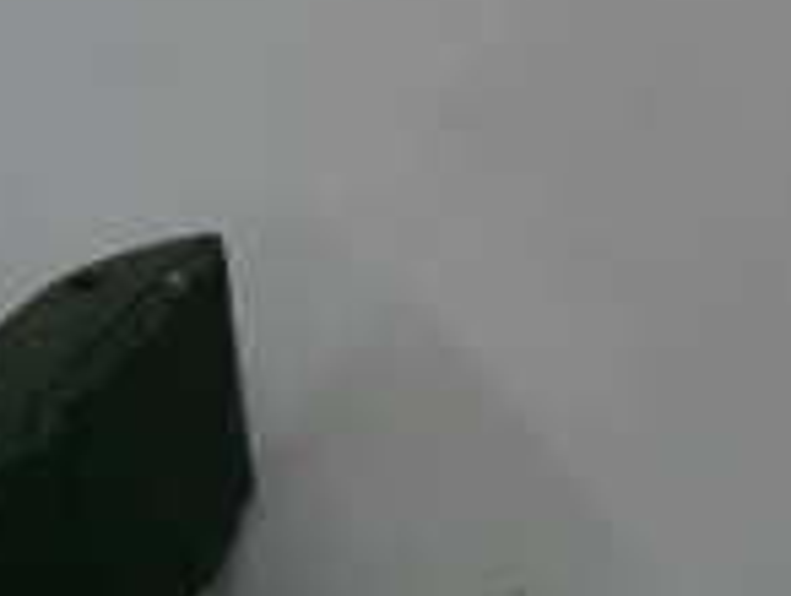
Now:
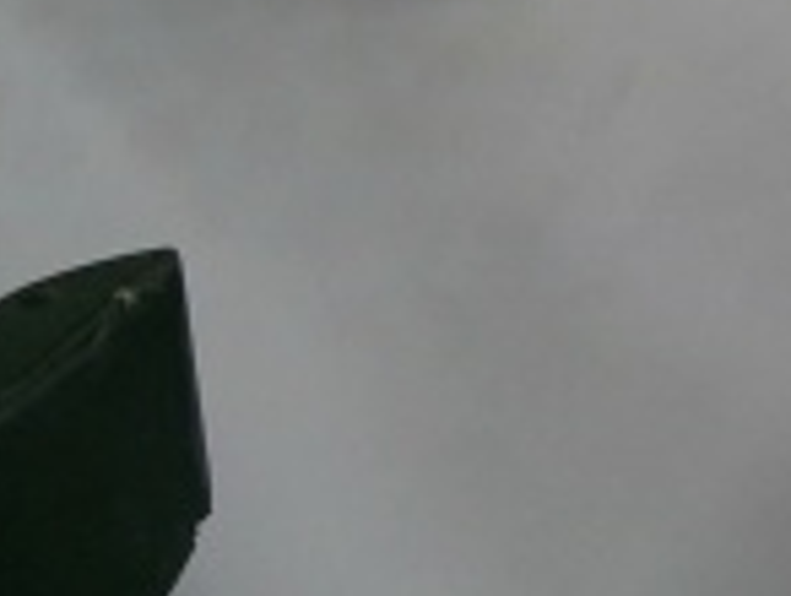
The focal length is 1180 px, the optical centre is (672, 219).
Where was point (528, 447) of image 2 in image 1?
[198, 53]
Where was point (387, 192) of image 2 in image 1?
out of view
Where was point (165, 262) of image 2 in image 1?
on the gripper
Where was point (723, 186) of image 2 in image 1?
out of view
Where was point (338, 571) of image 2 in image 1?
out of view
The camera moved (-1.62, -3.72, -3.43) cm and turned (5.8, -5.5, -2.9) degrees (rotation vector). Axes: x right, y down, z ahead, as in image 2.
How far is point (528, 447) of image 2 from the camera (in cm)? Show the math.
Same point in image 1: (198, 53)
Lens distortion: small
Corrected for the turn = (198, 53) rotated by (-5.8, 5.5, 2.9) degrees = (335, 157)
Disparity in y = 157 - 447 = -290 px
Pixels from centre = 157 - 219 = -62 px
Depth = (focal length · move down - pixels from centre · move ahead) / disparity = (1180 · (-3.72) - (-62) · (-3.43)) / (-290) = (-4389.6 - 212.66) / (-290) = -4602.26 / (-290) = 15.9 cm
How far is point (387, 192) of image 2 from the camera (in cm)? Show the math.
Same point in image 1: out of view, so can't triangulate
Depth by eye ≈ 18.2 cm
